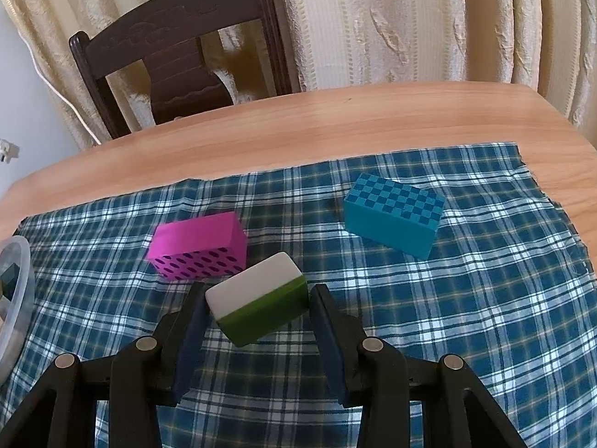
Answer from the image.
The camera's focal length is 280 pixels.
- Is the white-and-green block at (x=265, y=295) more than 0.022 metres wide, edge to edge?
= Yes.
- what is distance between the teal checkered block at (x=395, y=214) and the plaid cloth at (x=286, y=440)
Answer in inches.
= 5.2
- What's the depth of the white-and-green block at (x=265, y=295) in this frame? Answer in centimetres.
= 10.5
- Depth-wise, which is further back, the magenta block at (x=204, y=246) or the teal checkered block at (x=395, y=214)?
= magenta block
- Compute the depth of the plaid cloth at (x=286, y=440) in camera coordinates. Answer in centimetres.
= 10.2
